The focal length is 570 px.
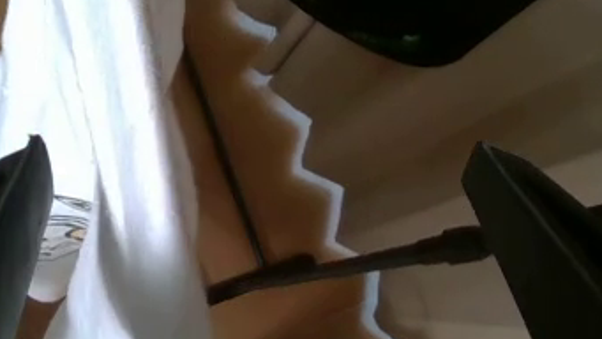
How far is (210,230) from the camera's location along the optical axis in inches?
47.80

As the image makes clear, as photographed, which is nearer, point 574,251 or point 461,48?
point 574,251

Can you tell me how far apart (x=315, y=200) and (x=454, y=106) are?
464 mm

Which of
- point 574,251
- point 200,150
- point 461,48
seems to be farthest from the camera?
point 200,150

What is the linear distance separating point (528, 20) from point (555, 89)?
3.70 inches

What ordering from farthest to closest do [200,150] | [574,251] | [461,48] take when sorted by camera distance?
[200,150]
[461,48]
[574,251]

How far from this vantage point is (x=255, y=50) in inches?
52.65

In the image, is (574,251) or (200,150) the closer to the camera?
(574,251)

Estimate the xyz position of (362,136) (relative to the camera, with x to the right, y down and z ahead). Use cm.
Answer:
(11.8, -6.4, 117.6)

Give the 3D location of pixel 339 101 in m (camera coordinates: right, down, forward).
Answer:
(0.076, -0.140, 1.219)

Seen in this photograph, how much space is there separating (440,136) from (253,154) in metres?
0.450

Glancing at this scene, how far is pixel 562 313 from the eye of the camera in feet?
0.360

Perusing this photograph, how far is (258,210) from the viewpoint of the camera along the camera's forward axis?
4.112 ft

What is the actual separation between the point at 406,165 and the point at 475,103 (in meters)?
0.216

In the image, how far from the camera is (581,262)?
0.103 m

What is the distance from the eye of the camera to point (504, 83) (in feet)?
2.754

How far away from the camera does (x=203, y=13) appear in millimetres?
1307

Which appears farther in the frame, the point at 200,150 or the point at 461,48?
the point at 200,150

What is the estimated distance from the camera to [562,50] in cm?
74.6

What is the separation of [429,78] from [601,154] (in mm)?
299

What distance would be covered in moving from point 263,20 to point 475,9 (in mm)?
607

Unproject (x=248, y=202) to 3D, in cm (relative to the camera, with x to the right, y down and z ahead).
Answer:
(-11.9, 7.3, 125.0)

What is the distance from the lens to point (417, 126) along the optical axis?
1.019 metres
